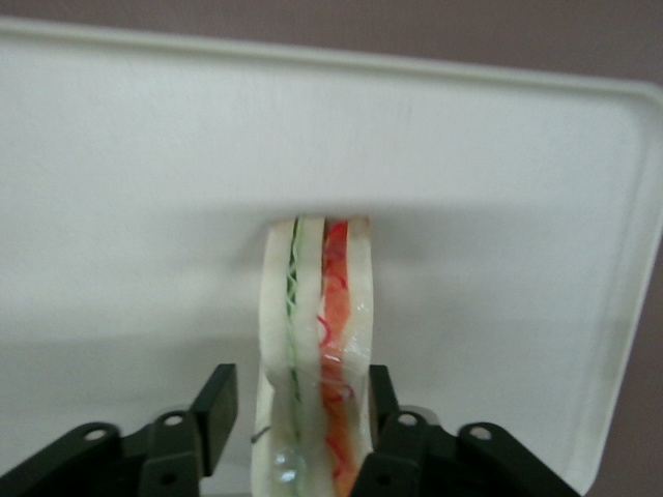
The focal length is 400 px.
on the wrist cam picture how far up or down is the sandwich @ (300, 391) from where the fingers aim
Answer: 0.2 centimeters down.
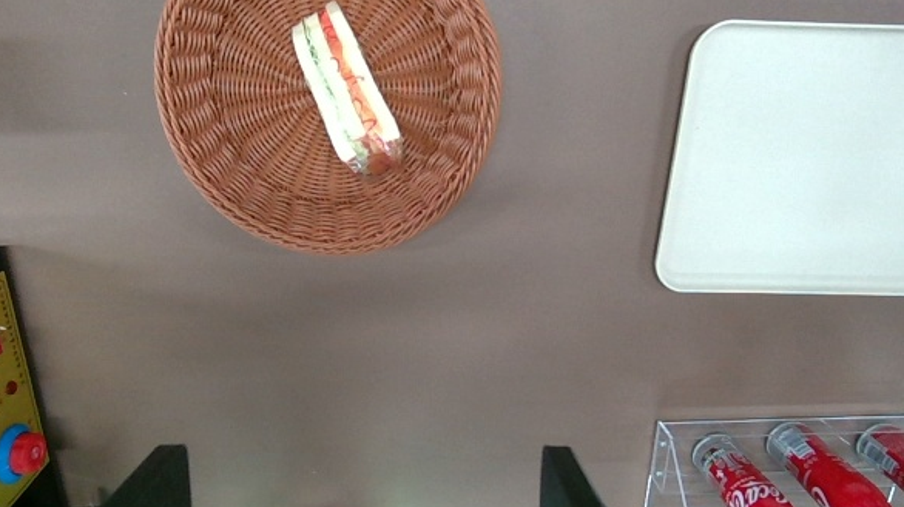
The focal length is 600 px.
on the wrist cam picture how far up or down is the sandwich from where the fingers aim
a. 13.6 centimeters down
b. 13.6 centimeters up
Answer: b.
